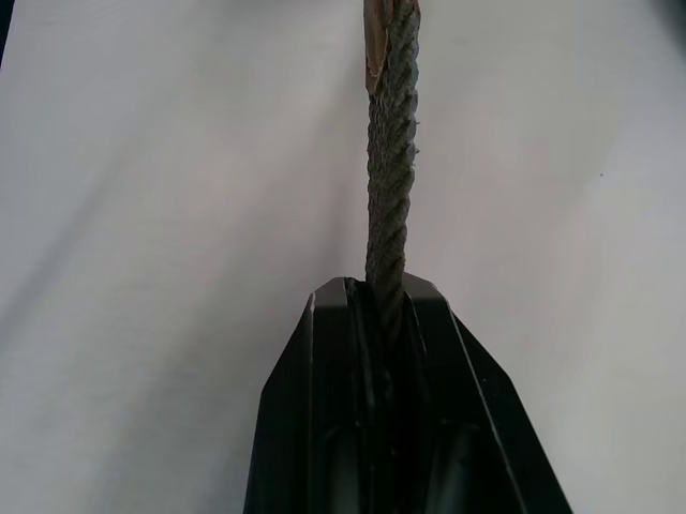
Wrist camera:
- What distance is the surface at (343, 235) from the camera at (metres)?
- The camera is 0.139 m from the surface at (343, 235).
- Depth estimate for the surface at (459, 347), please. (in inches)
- That's 2.6 in.
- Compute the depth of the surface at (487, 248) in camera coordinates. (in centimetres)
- Roughly 14.0 cm from the viewpoint.
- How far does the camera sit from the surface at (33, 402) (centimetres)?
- About 12.7 cm from the camera.
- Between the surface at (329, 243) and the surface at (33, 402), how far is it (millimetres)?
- I'd say 104 mm.
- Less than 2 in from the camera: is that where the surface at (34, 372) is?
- No
